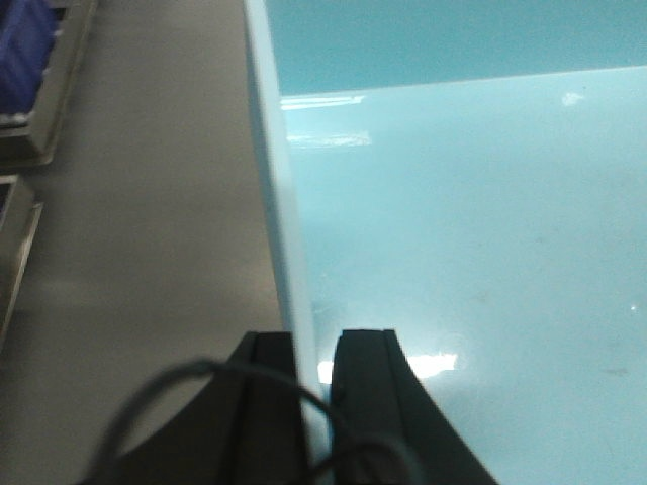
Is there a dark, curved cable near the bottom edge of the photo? Yes, there is.
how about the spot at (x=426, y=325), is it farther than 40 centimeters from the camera No.
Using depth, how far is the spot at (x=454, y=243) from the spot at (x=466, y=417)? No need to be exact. About 7 centimeters.
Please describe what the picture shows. The picture shows a dark gripper positioned over the wall of a large pale blue container, with a grey surface and a dark blue object beside metal framing on the left.
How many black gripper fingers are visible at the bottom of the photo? Two black gripper fingers are visible.
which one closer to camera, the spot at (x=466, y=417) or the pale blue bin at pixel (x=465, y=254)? The spot at (x=466, y=417).
